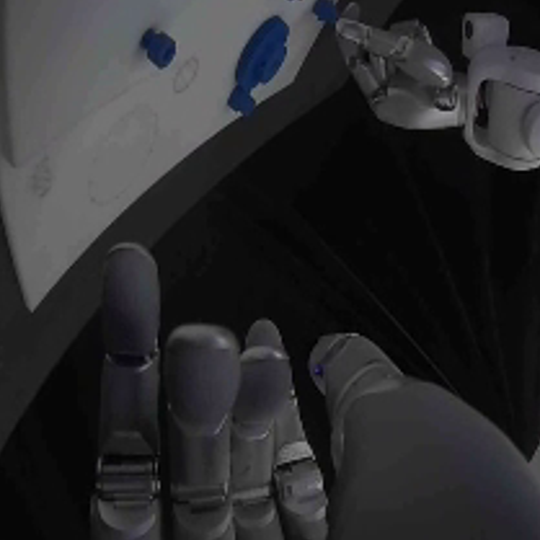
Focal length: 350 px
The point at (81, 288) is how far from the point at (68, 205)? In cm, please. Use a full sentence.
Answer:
Going straight from the point at (68, 205) to the point at (81, 288) covers 11.3cm.
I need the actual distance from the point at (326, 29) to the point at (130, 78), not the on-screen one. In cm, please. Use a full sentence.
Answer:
The distance of the point at (326, 29) from the point at (130, 78) is about 37.4cm.
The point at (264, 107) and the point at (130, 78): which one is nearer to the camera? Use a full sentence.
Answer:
When the point at (264, 107) and the point at (130, 78) are compared by distance to the camera, the closer is the point at (130, 78).
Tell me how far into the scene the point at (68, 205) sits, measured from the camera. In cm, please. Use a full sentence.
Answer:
The point at (68, 205) appears at a camera distance of 20.8cm.
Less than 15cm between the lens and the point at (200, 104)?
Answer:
no
